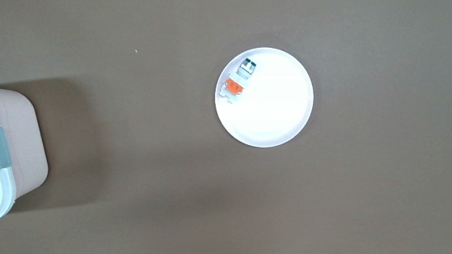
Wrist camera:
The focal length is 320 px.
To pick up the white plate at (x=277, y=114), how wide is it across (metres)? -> 0.18 metres.
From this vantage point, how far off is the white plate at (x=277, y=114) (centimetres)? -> 61 centimetres.
